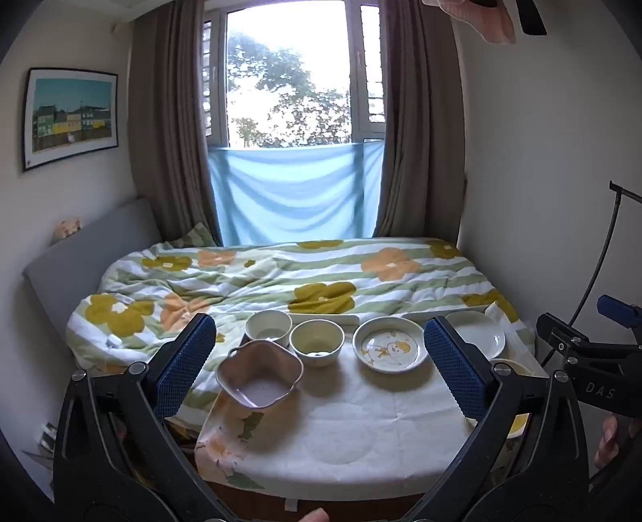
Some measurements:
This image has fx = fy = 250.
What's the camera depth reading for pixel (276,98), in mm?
1384
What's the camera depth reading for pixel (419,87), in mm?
1151
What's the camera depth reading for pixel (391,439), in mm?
329
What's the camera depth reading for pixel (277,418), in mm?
383
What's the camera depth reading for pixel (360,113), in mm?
1404
